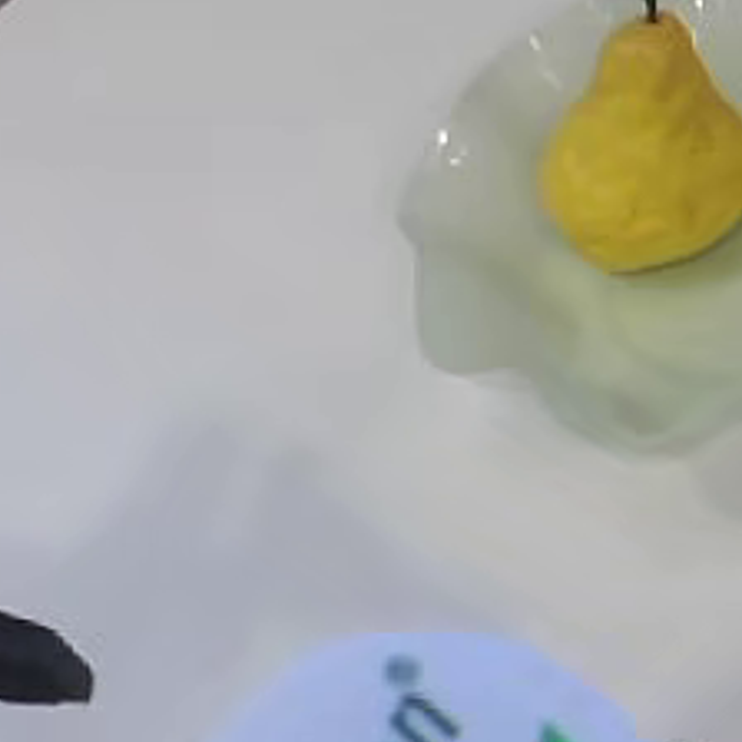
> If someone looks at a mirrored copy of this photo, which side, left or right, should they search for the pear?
Left.
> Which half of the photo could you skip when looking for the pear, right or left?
Left.
